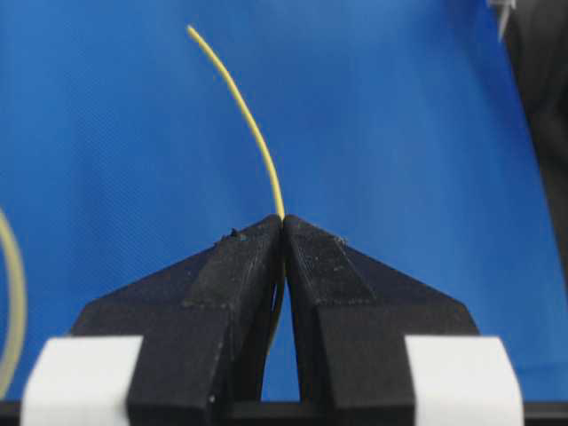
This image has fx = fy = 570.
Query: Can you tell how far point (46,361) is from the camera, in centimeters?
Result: Estimated at 6.8cm.
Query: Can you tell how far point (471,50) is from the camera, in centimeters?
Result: Estimated at 31.9cm.
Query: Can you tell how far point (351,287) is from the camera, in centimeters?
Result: Estimated at 8.9cm.
